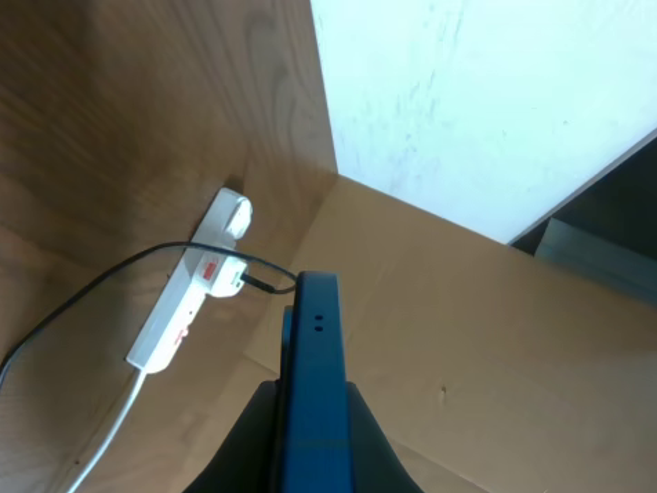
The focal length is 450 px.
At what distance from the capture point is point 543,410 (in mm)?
765

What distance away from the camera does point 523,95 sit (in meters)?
0.46

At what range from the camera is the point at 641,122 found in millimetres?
425

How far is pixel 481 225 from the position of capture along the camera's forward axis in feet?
2.74

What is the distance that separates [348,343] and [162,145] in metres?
0.58

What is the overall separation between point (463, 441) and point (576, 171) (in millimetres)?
482

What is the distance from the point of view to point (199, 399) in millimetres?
737

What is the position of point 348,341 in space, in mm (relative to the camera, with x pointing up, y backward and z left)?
(-177, -839, -36)

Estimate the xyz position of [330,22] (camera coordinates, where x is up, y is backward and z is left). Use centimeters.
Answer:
(24.1, -48.2, -0.2)

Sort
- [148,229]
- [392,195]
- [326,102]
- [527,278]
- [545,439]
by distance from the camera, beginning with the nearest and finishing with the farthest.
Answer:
[148,229], [326,102], [545,439], [527,278], [392,195]

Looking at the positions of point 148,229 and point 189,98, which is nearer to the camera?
point 189,98

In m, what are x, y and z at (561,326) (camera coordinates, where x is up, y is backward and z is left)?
(-0.140, -0.796, -0.407)

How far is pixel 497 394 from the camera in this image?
30.80 inches

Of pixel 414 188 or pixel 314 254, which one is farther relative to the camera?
pixel 314 254

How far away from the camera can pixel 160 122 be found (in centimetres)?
33.2

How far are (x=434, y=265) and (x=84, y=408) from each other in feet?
2.06

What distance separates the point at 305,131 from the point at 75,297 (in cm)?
40.1

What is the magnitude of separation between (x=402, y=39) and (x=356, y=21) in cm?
5.1

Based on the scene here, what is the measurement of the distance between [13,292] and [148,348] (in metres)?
0.18

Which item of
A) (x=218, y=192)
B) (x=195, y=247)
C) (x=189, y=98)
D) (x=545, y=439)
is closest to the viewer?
(x=189, y=98)

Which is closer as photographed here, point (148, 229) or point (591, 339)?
point (148, 229)

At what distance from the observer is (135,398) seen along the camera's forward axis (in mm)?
509

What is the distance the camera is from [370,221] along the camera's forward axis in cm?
89.5
